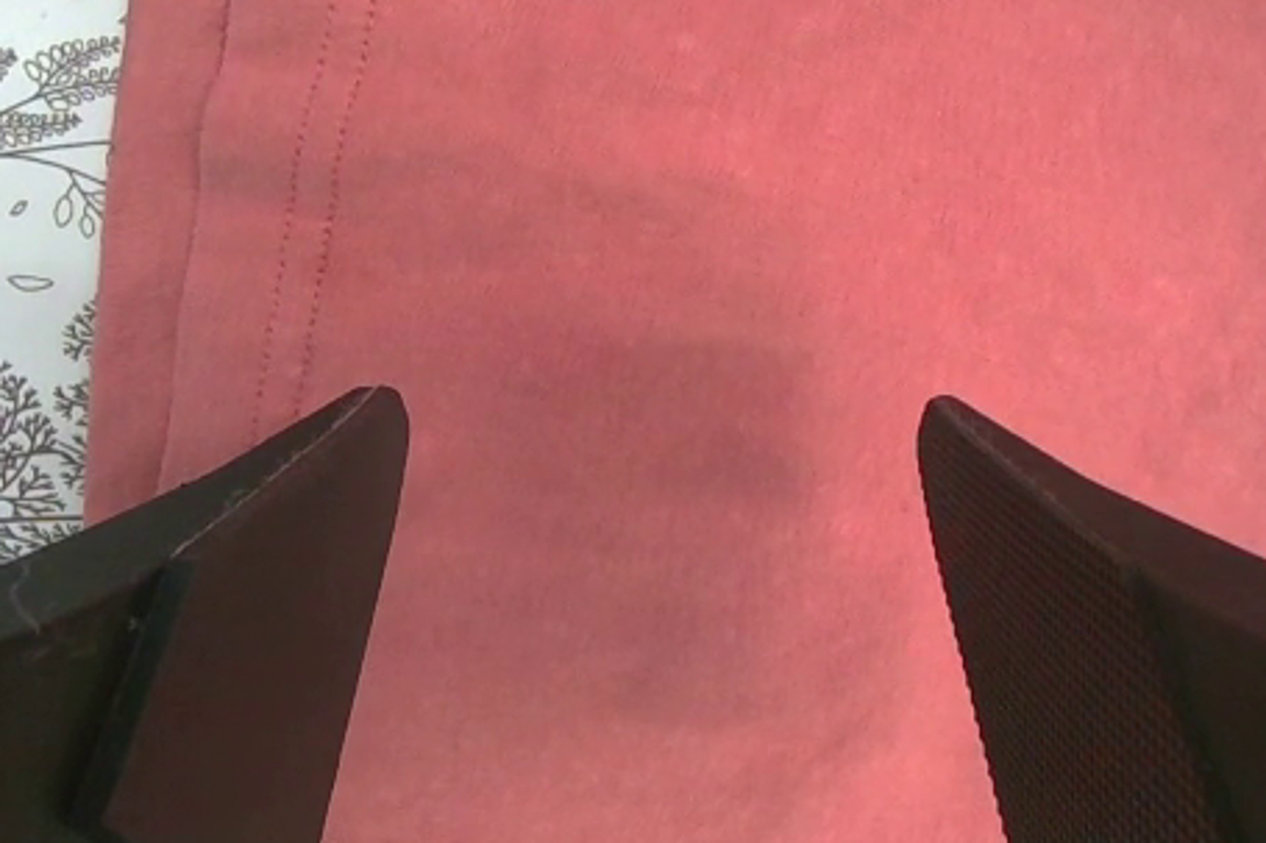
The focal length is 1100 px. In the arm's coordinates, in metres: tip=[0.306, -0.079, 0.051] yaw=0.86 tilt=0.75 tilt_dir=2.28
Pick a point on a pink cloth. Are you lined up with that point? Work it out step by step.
Pink cloth: at (705, 40)
Spot straight below the gripper: (625, 366)
Offset right in the image ≈ 0.013 m
Offset up in the image ≈ 0.054 m
Image right, in the arm's axes = (cos(yaw), sin(yaw)) = (cos(0.86), sin(0.86)) = (0.652, 0.758)
Image up, in the arm's axes = (-sin(yaw), cos(yaw)) = (-0.758, 0.652)
Move = offset right × image right + offset up × image up = 0.013 × (0.652, 0.758) + 0.054 × (-0.758, 0.652) = (-0.032, 0.045) m
Goal = tip + move = (0.306, -0.079) + (-0.032, 0.045) = (0.274, -0.034) m
Length of the move = √((-0.032)² + 0.045²) = 0.055 m
Lined up (within 0.02 m)? 0.055 ≥ 0.02, so no
